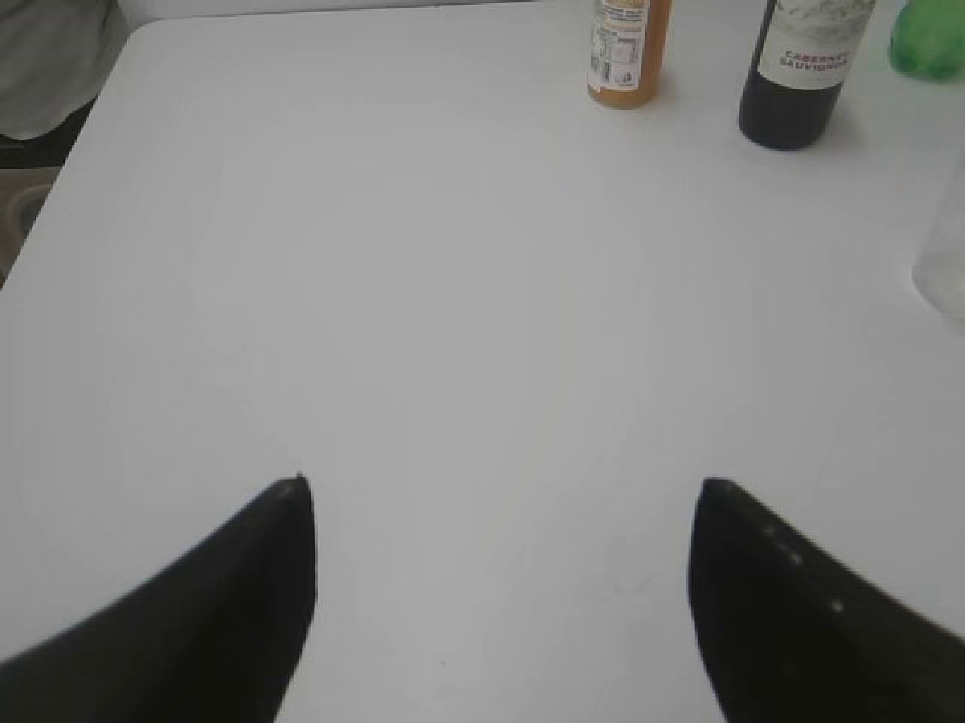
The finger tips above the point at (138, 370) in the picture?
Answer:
No.
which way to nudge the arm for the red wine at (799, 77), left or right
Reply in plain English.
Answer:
Horizontally, the red wine at (799, 77) is offset from the gripper to the right.
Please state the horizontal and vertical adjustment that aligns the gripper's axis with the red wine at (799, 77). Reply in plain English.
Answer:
To center the red wine at (799, 77) on the tool axis, the gripper moves 17.7 centimetres to the right and 6.1 centimetres up.
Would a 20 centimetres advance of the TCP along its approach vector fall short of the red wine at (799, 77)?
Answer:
Yes.
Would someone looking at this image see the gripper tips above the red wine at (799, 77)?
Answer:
No.
